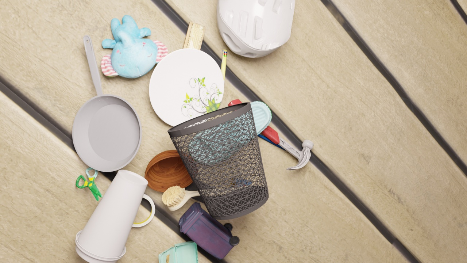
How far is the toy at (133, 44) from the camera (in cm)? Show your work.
Edge pixels: (102, 46), (166, 46)
Real span parallel to the image plane ≈ 17.1 cm
Span in the image = 166 - 102 = 64 px
Focal length ≈ 330 px
Distance = focal length · real span / span in the image = 330 · 17.1 / 64 = 88.2 cm
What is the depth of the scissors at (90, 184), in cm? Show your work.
Edge pixels: (76, 179), (102, 196)
Real span parallel to the image plane ≈ 8.1 cm
Span in the image = √((102 - 76)² + (196 - 179)²) = 31 px
Distance = focal length · real span / span in the image = 330 · 8.1 / 31 = 86.2 cm
